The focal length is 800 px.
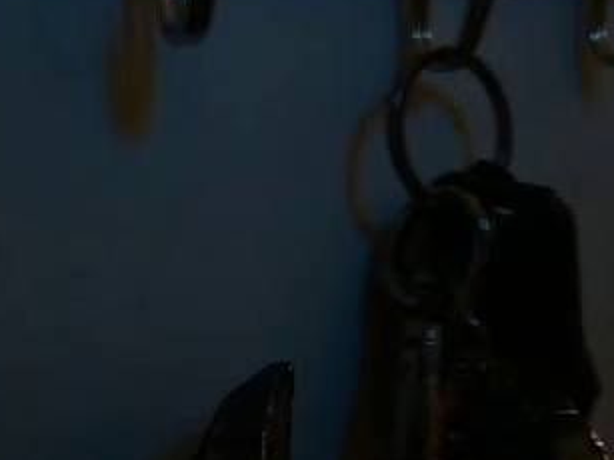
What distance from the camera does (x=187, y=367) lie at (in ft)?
0.402

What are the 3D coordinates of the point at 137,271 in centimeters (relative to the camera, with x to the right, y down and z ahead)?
(-2.5, 0.6, 11.8)

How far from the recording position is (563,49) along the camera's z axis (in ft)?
0.494

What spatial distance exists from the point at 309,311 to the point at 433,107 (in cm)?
4.1

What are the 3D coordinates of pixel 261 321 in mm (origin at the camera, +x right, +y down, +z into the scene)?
(-7, 14, 127)

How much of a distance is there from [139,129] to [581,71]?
86mm

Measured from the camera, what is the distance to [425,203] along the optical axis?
128 millimetres

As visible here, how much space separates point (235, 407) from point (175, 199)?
37 mm

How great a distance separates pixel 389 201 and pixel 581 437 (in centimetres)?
6.2

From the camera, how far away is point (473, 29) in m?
0.135

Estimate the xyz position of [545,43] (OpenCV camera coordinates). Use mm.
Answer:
(43, -34, 148)

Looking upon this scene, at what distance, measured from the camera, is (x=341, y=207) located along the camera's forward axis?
132mm

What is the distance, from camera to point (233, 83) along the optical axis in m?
0.121

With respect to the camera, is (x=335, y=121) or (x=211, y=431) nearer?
(x=211, y=431)

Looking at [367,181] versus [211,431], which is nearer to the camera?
[211,431]

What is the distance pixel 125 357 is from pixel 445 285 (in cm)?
4.9

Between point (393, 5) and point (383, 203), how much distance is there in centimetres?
3.2

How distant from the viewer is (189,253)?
0.398 ft

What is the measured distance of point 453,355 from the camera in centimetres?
11.9

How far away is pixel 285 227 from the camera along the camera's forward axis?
0.128 meters
